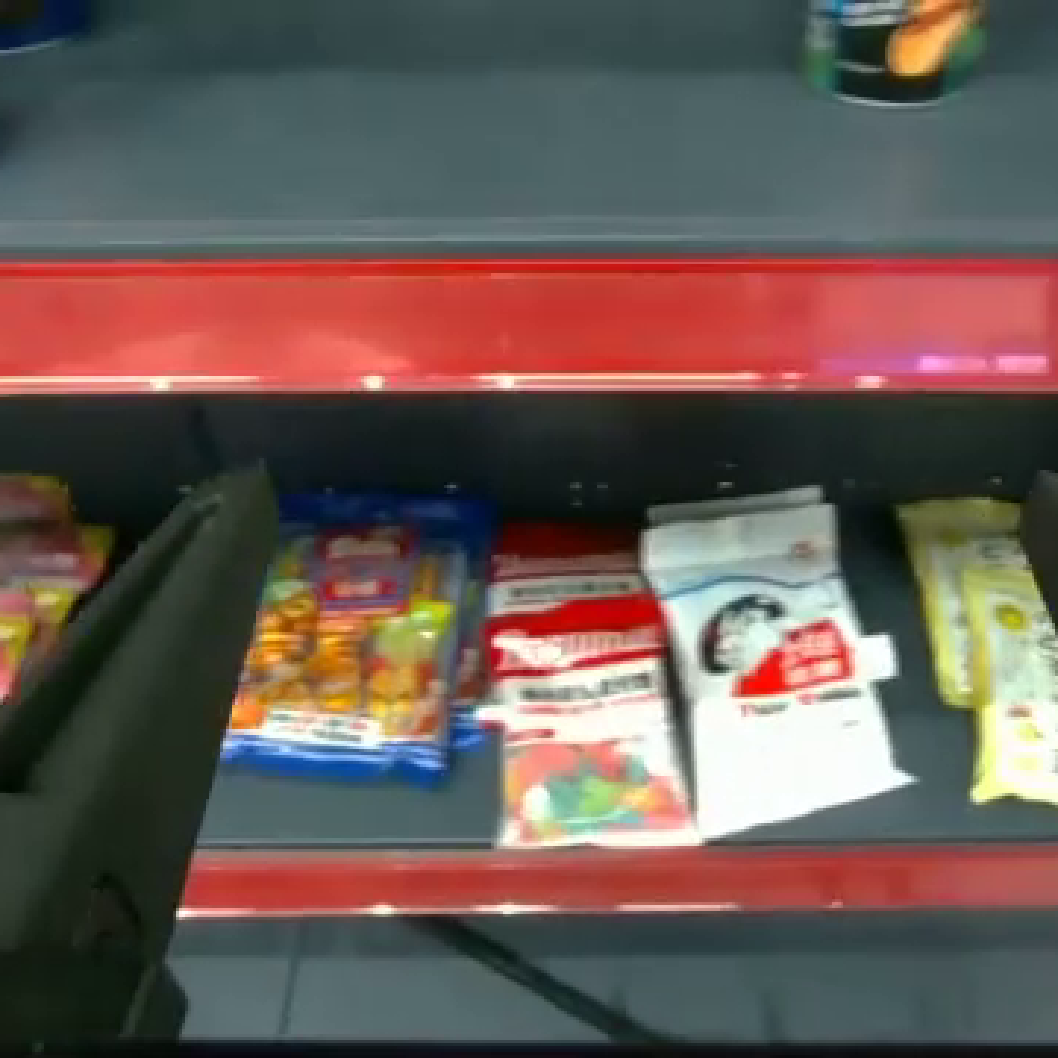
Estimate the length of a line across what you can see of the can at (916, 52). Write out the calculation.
True size ≈ 6.3 cm
Opposite edges: (806, 52), (977, 52)
Apparent size = 977 - 806 = 171 px
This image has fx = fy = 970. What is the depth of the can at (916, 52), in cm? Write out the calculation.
Depth = focal length × true size / apparent size = 970 × 6.3 / 171 = 35.7 cm
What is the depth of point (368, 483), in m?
0.76
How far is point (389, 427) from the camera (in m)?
0.73
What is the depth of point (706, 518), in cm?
72.5
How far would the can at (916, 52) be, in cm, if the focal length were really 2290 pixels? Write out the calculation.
Depth = focal length × true size / apparent size = 2290 × 6.3 / 171 = 84.4 cm
